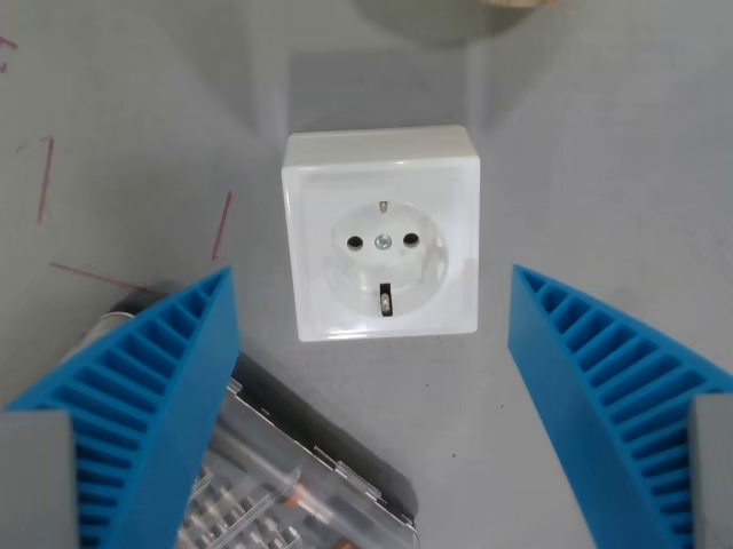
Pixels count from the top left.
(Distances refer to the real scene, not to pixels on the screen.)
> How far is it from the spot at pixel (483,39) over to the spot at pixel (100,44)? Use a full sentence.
The spot at pixel (483,39) and the spot at pixel (100,44) are 0.131 meters apart.
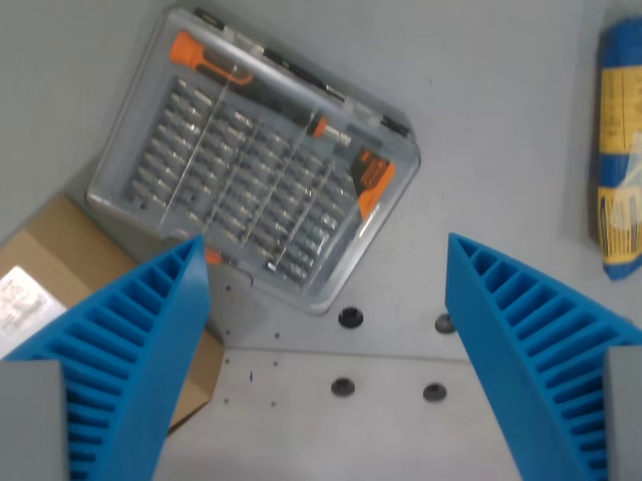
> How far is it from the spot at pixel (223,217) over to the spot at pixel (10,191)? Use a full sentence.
The spot at pixel (223,217) and the spot at pixel (10,191) are 0.139 meters apart.
